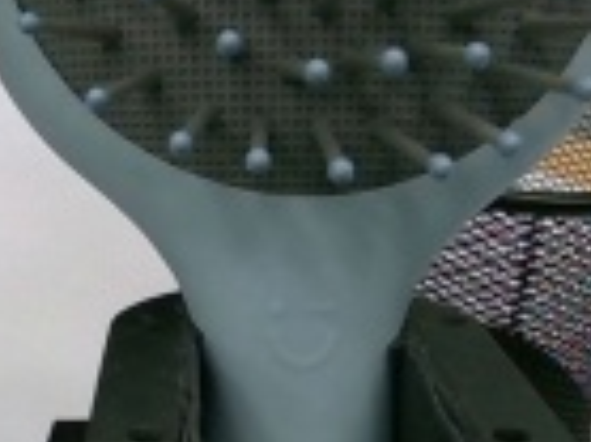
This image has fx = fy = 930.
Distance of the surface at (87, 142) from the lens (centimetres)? 9.0
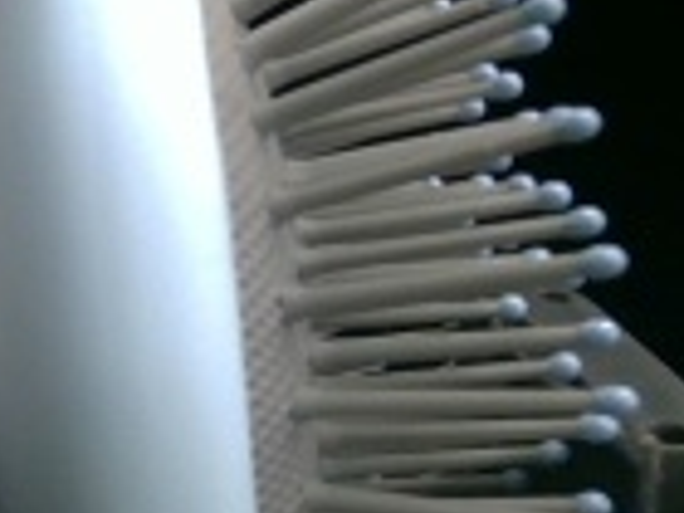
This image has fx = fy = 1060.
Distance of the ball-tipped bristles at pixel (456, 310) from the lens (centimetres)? 8.5
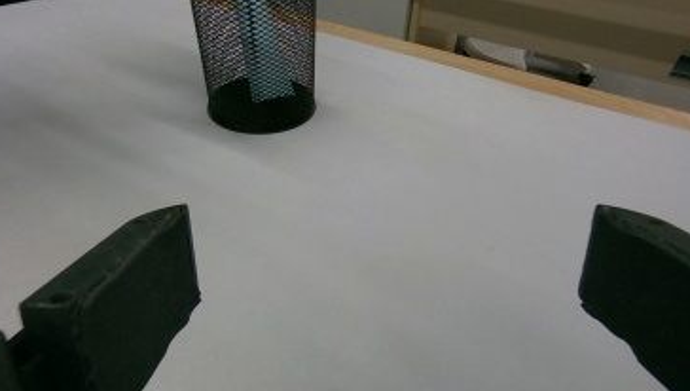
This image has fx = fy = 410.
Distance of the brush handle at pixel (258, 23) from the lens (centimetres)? 24.9
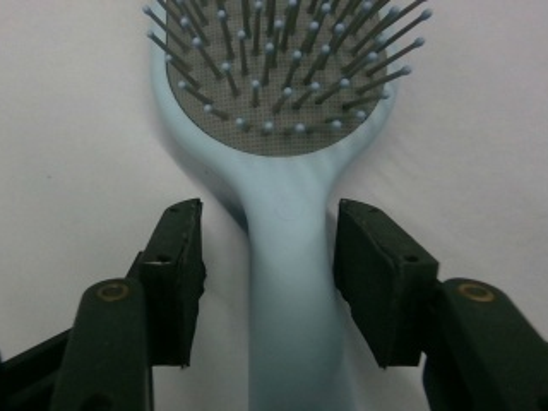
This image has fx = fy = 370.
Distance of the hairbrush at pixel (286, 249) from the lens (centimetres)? 8.8
